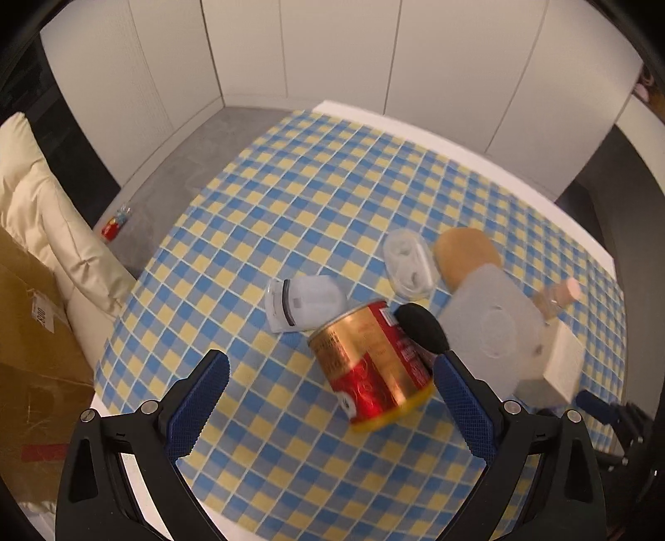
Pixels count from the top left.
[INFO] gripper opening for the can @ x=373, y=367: 4.9 centimeters
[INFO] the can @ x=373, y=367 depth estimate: 11.9 centimeters
